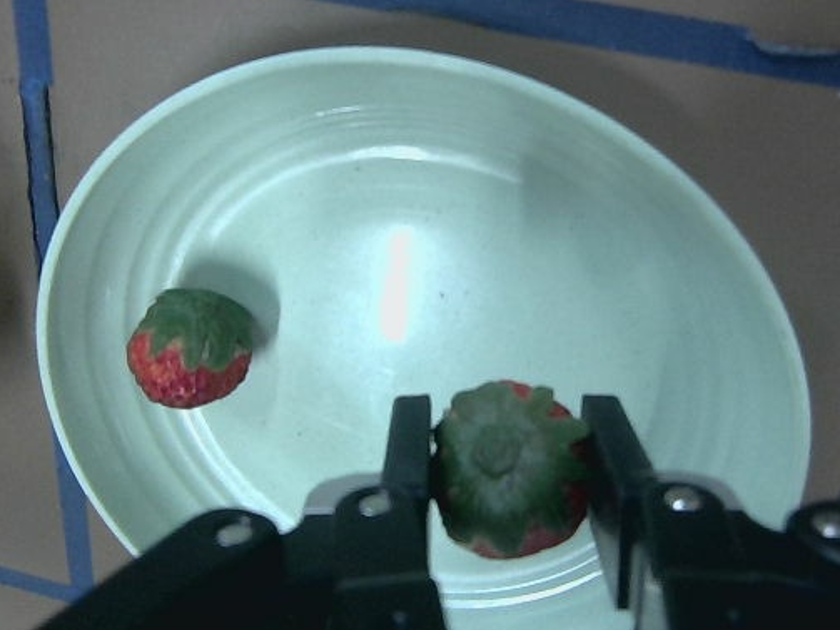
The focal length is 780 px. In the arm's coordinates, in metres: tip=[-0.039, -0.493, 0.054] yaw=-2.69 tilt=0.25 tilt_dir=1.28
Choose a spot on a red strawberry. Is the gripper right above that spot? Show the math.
Red strawberry: at (189, 346)
Spot straight below the gripper: (509, 441)
Gap right in the image ≈ -0.084 m
Gap up in the image ≈ 0.001 m
Image right, in the arm's axes = (cos(yaw), sin(yaw)) = (cos(-2.69), sin(-2.69)) = (-0.900, -0.436)
Image up, in the arm's axes = (-sin(yaw), cos(yaw)) = (0.436, -0.900)
Move = gap right * image right + gap up * image up = -0.084 * (-0.900, -0.436) + 0.001 * (0.436, -0.900) = (0.076, 0.036) m
Target = tip + move = (-0.039, -0.493) + (0.076, 0.036) = (0.037, -0.457) m
Distance to move = sqrt(0.076^2 + 0.036^2) = 0.084 m
Lined up (within 0.02 m)? 0.084 >= 0.02, so no
